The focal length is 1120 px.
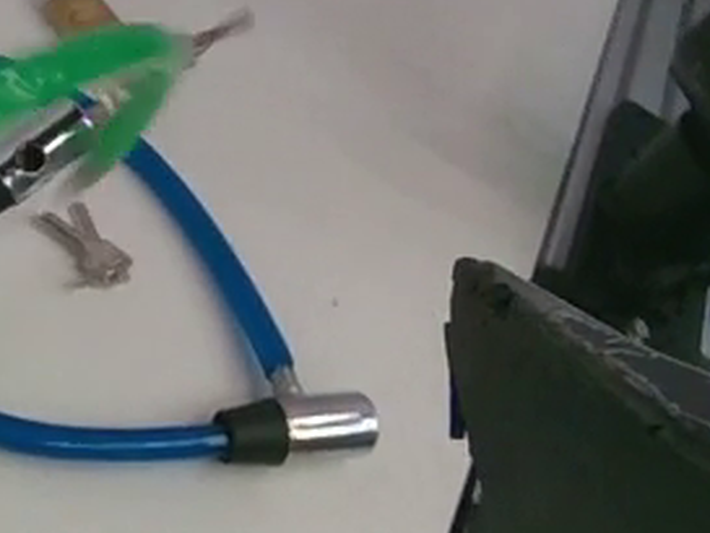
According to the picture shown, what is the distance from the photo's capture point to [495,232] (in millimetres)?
575

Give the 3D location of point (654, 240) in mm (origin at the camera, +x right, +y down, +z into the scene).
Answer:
(140, -14, 579)

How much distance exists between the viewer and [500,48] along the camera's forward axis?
2.238 feet

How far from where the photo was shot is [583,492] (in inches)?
4.48

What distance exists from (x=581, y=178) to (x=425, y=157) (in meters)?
0.099

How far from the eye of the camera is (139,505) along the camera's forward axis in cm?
38.7

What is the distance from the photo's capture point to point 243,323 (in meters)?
0.451

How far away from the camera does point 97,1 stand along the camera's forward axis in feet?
1.700

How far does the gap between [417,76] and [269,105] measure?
0.109m

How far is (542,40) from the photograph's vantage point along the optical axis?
0.710m

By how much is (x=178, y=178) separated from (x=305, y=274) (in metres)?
0.069

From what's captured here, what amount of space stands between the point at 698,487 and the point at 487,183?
1.665 ft

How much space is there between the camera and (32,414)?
0.384 m

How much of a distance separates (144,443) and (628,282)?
11.26 inches

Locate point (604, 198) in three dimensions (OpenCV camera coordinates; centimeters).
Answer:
(12.2, -3.6, 59.9)

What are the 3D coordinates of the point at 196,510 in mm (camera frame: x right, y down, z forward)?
(-57, 85, 397)

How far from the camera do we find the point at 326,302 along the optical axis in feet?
1.601
